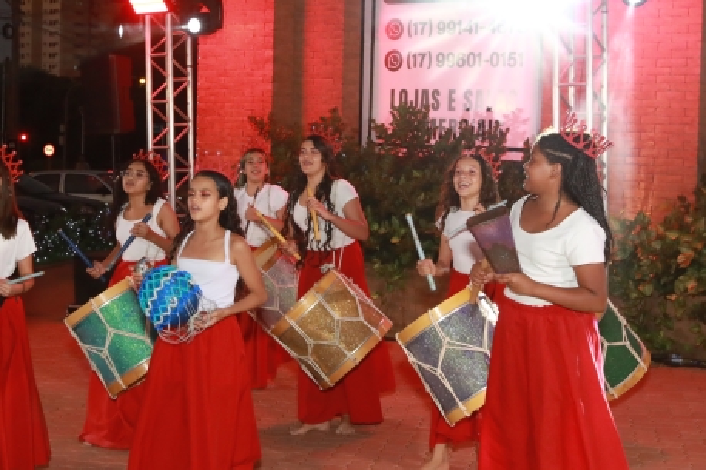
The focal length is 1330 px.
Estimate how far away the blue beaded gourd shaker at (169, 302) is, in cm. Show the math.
Edges: (162, 265), (162, 331)
Actual size ≈ 30.3 cm
Size in pixels = 331 - 265 = 66 px
Depth = focal length · actual size / size in pixels = 1330 · 30.3 / 66 = 610.6 cm
